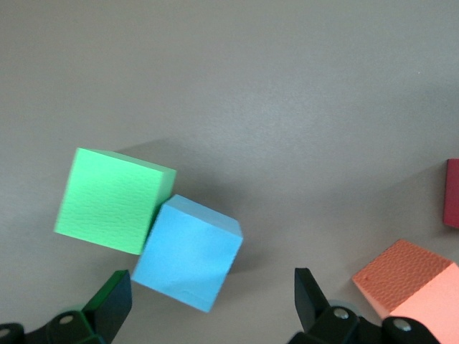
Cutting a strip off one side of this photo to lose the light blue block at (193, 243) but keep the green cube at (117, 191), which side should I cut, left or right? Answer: right
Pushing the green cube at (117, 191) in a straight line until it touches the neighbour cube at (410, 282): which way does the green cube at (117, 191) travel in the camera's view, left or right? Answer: right
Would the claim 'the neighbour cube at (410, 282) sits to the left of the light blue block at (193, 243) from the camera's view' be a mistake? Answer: yes
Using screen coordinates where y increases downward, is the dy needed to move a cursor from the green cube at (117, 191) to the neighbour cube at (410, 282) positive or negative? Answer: positive
